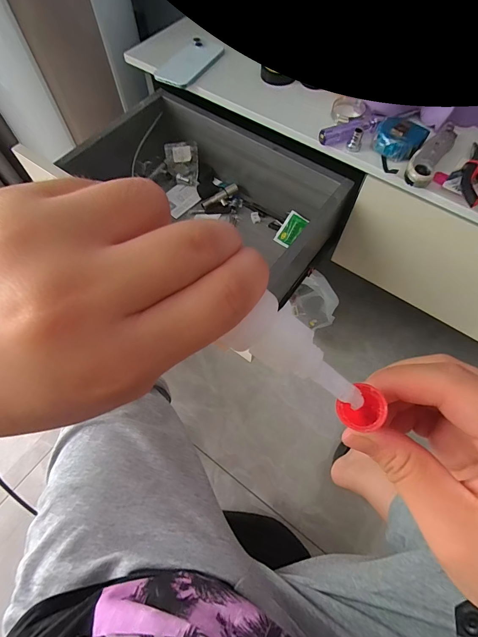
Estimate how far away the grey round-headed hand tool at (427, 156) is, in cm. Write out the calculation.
Opposite edges: (449, 124), (411, 185)
Real size parallel to the image plane ≈ 10.7 cm
Size in the image = √((449 - 411)² + (185 - 124)²) = 72 px
Focal length ≈ 320 px
Depth = focal length · real size / size in the image = 320 · 10.7 / 72 = 47.6 cm
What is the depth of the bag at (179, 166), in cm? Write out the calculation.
Opposite edges: (181, 142), (180, 182)
Real size parallel to the image plane ≈ 9.0 cm
Size in the image = √((181 - 180)² + (182 - 142)²) = 40 px
Depth = focal length · real size / size in the image = 320 · 9.0 / 40 = 72.0 cm
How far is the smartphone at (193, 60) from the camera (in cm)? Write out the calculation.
Opposite edges: (167, 84), (215, 42)
Real size parallel to the image plane ≈ 11.7 cm
Size in the image = √((215 - 167)² + (84 - 42)²) = 64 px
Depth = focal length · real size / size in the image = 320 · 11.7 / 64 = 58.5 cm
